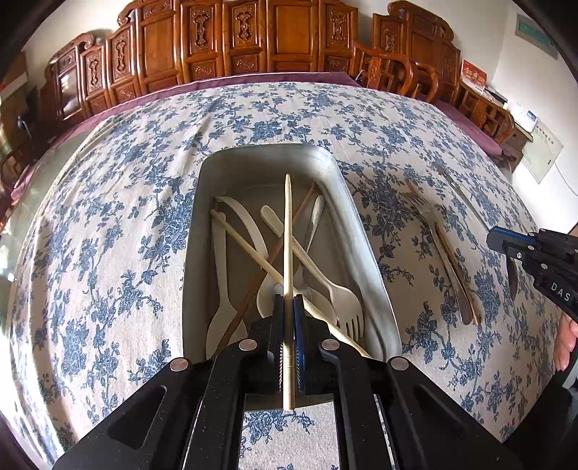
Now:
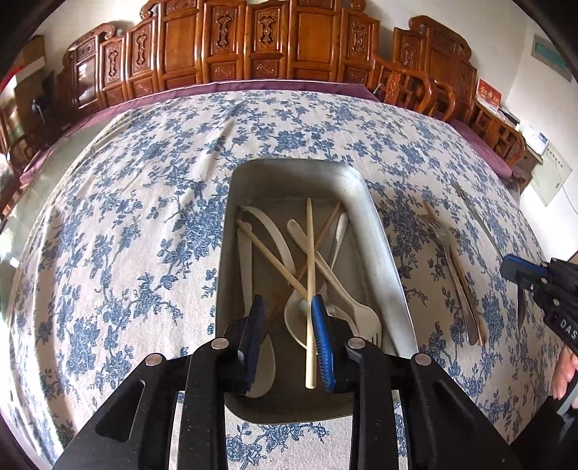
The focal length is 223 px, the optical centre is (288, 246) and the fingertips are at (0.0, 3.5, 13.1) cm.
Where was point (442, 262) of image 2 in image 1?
[427, 240]
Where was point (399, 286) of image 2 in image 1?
[378, 267]
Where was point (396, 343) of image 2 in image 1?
[378, 326]
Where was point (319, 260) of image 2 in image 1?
[294, 243]
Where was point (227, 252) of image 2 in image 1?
[201, 243]
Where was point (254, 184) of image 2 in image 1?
[229, 175]
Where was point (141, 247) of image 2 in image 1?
[123, 246]
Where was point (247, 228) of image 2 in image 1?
[221, 218]
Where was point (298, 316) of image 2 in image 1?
[271, 299]
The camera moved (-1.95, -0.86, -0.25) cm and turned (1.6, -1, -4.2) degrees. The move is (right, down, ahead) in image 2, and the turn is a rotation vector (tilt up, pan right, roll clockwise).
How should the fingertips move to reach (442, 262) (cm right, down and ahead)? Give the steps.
Match in image 1: (427, 240)
Lens distortion: too large to triangulate
Estimated depth ≈ 21.5 cm
Right of the camera ≈ 18.0 cm
Down from the camera ≈ 2.0 cm
Offset = (right, down, depth) - fingertips = (18.0, 2.0, 21.5) - (0.0, 3.5, 13.1) = (18.0, -1.5, 8.4) cm
Would the fingertips close on that exact spot? no
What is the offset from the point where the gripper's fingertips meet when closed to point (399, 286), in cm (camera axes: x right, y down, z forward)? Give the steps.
Match in image 1: (378, 267)
Lens distortion: too large to triangulate
Estimated depth ≈ 13.7 cm
Right of the camera ≈ 7.6 cm
Down from the camera ≈ 2.7 cm
Offset = (right, down, depth) - fingertips = (7.6, 2.7, 13.7) - (0.0, 3.5, 13.1) = (7.6, -0.8, 0.6) cm
Would the fingertips close on that exact spot? no
